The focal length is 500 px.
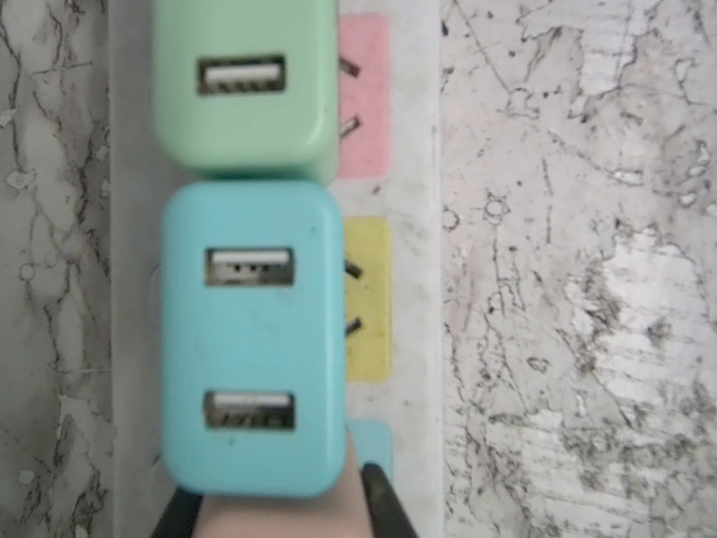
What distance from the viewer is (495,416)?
5.31 inches

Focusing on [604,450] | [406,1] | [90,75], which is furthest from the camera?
[604,450]

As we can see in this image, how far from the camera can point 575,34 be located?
124 millimetres

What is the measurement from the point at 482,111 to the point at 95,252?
0.104 metres

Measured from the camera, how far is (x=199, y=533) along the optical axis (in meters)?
0.062

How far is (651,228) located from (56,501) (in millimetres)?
166

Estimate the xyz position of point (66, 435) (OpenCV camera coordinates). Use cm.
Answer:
(-7.9, 4.2, 12.8)

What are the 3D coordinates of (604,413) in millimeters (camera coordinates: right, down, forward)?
(57, 31, 137)

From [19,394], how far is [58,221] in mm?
46

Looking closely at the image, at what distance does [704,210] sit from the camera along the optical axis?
132mm

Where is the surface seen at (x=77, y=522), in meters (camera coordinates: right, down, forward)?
(-0.077, 0.064, 0.131)

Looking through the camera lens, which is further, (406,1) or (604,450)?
(604,450)

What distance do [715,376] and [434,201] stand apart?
0.085 metres

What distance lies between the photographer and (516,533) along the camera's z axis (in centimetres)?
13.9

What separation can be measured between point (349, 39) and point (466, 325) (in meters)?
0.071

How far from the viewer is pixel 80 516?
0.131 m

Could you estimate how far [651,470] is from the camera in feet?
0.458

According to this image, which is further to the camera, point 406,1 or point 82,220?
point 82,220

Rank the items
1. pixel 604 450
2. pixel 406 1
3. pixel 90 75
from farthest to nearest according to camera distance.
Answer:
pixel 604 450 > pixel 90 75 > pixel 406 1

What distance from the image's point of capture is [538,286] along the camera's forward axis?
132mm

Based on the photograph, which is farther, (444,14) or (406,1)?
(444,14)

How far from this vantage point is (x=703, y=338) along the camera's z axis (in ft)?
0.446
